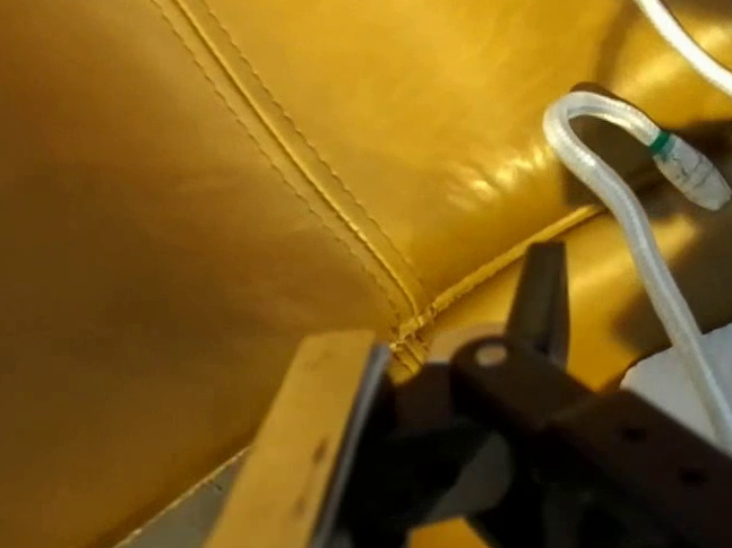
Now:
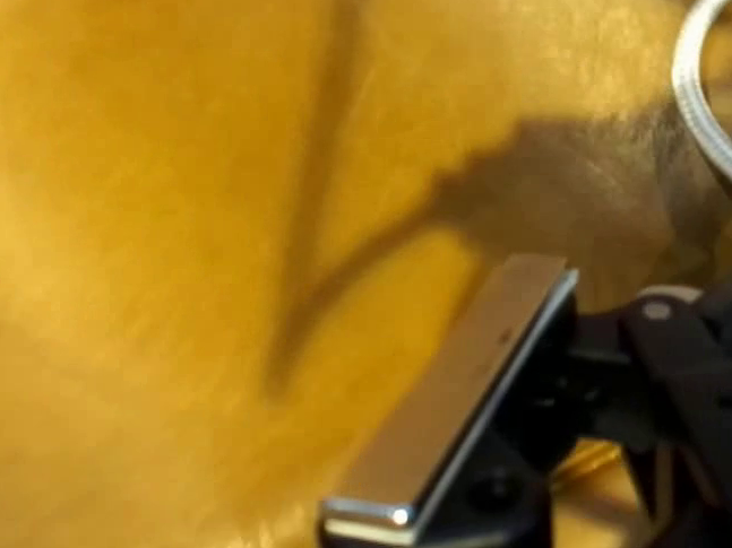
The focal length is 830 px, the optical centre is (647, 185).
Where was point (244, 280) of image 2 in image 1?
out of view
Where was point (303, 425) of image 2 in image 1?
[566, 76]
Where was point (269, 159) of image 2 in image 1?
out of view
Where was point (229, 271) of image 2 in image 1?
out of view
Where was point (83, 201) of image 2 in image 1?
out of view
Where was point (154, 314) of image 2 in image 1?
out of view
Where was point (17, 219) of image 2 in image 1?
out of view
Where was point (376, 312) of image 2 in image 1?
out of view
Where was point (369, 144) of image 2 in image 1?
out of view
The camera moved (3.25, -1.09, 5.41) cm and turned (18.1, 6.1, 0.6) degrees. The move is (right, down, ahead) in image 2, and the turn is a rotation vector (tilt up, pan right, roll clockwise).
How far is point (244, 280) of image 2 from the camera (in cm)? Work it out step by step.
Same point in image 1: out of view, so can't triangulate
Depth ~ 21.6 cm
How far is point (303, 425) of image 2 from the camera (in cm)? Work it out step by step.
Same point in image 1: (566, 76)
Lens distortion: small
With the camera's turn undone = (566, 76) rotated by (-18.1, -6.1, -0.6) degrees = (474, 343)
Disparity in x = 474 - 303 = 171 px
Pixels from centre = 474 - 647 = -173 px
Depth = (focal length * move right - pixels from centre * move ahead) / disparity = (830 * 3.25 - (-173) * 5.41) / 171 = (2697.5 - (-935.93)) / 171 = 3633.43 / 171 = 21.2 cm
